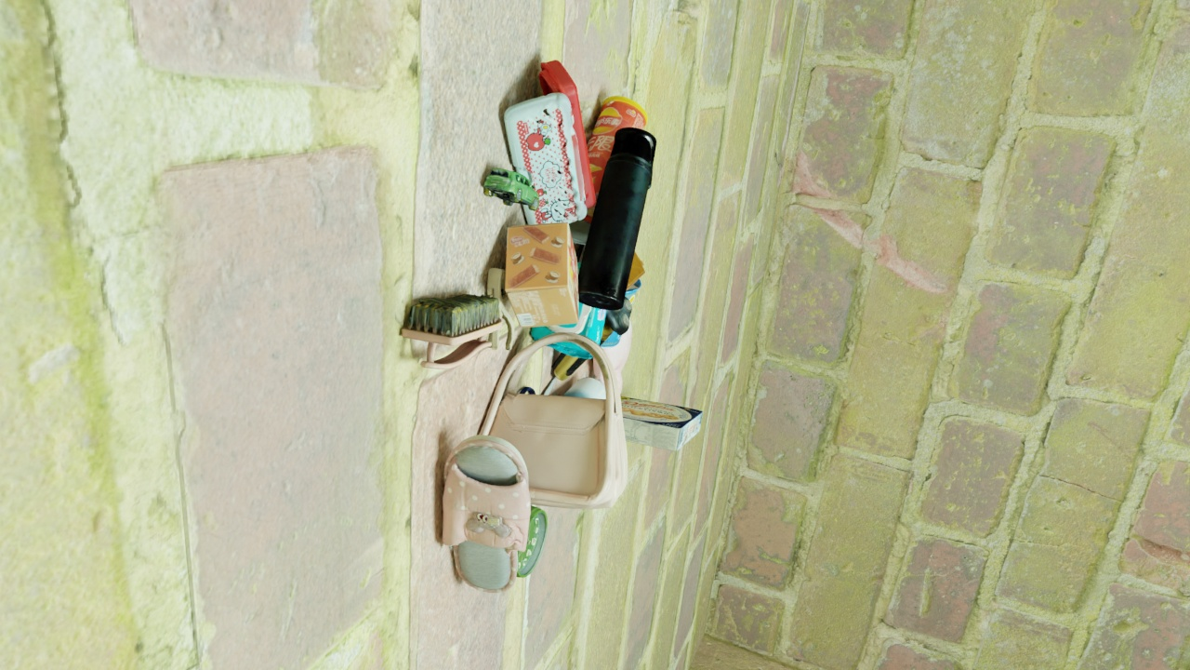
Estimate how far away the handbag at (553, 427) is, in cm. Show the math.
Edge pixels: (557, 333), (556, 507)
Real span across the line of sight ≈ 23.0 cm
Span in the image = √((557 − 556)² + (507 − 333)²) = 174 px
Focal length ≈ 850 px
Depth = focal length × real span ÷ span in the image = 850 × 23.0 ÷ 174 = 112.4 cm
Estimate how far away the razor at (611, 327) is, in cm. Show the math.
Edge pixels: (552, 374), (632, 309)
Real span across the line of sight ≈ 15.4 cm
Span in the image = √((632 − 552)² + (374 − 309)²) = 103 px
Depth = focal length × real span ÷ span in the image = 850 × 15.4 ÷ 103 = 127.1 cm
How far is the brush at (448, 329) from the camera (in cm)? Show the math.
Edge pixels: (401, 327), (506, 327)
Real span across the line of sight ≈ 11.6 cm
Span in the image = 506 − 401 = 105 px
Depth = focal length × real span ÷ span in the image = 850 × 11.6 ÷ 105 = 93.9 cm
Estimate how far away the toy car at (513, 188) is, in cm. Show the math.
Edge pixels: (482, 184), (538, 195)
Real span across the line of sight ≈ 6.7 cm
Span in the image = √((538 − 482)² + (195 − 184)²) = 57 px
Depth = focal length × real span ÷ span in the image = 850 × 6.7 ÷ 57 = 99.9 cm
